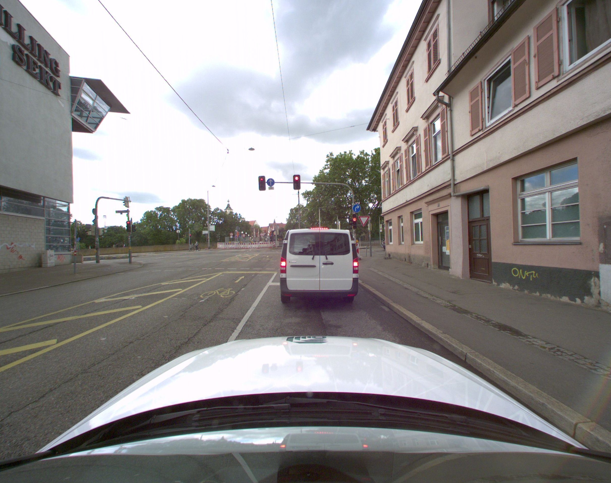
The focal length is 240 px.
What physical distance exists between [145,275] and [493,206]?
14.5 metres

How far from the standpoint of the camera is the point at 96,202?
21162 millimetres

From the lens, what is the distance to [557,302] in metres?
5.46

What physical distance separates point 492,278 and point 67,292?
1400 cm

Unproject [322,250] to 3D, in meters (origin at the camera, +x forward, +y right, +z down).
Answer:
(5.65, 0.39, 0.20)

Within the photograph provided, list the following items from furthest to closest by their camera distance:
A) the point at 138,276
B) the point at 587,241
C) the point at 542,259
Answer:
the point at 138,276
the point at 542,259
the point at 587,241

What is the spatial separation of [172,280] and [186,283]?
1.15 m

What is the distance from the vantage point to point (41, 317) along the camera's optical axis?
201 inches

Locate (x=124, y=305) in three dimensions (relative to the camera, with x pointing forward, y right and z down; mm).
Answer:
(6012, -4483, 1576)

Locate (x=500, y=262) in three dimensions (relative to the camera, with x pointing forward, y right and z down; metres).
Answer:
(7.37, 5.85, 0.62)

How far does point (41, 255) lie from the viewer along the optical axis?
16.3 meters

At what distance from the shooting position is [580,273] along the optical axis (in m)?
5.24

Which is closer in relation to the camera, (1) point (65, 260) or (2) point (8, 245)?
(2) point (8, 245)

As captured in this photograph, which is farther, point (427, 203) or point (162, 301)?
point (427, 203)

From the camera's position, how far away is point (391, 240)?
19.0 metres

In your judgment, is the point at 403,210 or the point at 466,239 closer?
the point at 466,239

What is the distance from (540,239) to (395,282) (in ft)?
12.9

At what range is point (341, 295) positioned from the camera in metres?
5.55

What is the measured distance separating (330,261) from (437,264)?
26.1 feet

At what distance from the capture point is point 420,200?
1258 cm

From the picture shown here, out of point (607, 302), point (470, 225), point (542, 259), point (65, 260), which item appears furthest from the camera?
point (65, 260)

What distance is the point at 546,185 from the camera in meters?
6.10

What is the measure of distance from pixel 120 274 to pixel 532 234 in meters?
17.0
